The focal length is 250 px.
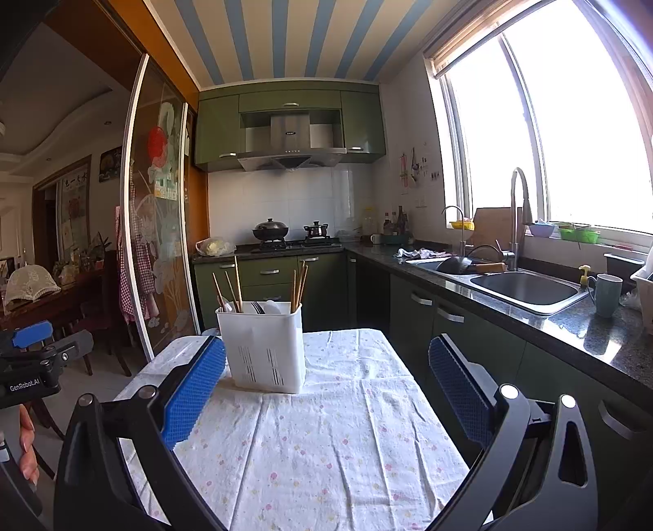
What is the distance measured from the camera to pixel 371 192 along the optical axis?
259.3cm

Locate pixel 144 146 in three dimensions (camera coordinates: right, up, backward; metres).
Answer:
(-1.077, 0.743, -1.087)

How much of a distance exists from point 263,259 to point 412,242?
1.220 metres

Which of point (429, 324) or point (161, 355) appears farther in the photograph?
point (429, 324)

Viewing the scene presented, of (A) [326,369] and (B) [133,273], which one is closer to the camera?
(A) [326,369]

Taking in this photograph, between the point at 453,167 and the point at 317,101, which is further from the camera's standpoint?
the point at 317,101

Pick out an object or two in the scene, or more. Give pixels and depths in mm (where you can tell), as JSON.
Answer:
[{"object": "white slotted utensil holder", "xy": [265, 347], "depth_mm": 395}, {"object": "floral cloth", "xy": [334, 441], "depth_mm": 295}, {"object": "mug", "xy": [608, 294]}, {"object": "steel sink", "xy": [526, 288], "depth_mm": 762}]

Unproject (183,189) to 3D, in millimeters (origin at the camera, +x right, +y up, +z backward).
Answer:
(-1153, 662, -1763)

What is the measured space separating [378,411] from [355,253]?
1446mm

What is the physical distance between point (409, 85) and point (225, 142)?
1679mm

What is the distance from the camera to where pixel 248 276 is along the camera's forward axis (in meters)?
1.987

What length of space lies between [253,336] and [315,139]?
2.468 meters

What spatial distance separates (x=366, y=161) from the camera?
95.57 inches

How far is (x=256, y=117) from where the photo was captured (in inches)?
79.69

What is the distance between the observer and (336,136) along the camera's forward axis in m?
2.233

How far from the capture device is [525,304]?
484 mm

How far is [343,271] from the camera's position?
2.093 m

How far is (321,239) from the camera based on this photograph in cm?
226.6
